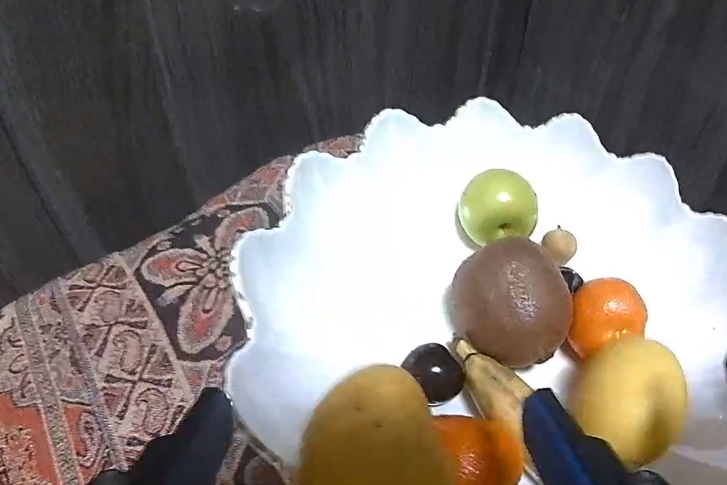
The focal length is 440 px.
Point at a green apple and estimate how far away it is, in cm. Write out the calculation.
Position in the image: (497, 207)
Edge pixels: (455, 214), (536, 198)
Size in pixels = √((536 - 455)² + (214 - 198)²) = 83 px
True size ≈ 4.8 cm
Distance = focal length · true size / size in pixels = 440 · 4.8 / 83 = 25.4 cm
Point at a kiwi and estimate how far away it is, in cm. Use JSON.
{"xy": [510, 312], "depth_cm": 19.0}
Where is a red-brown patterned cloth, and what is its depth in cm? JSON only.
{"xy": [83, 362], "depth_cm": 20.7}
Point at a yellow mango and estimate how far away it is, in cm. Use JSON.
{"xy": [375, 471], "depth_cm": 12.1}
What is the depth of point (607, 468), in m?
0.07
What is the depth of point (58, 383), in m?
0.20
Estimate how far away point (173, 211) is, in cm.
32.9
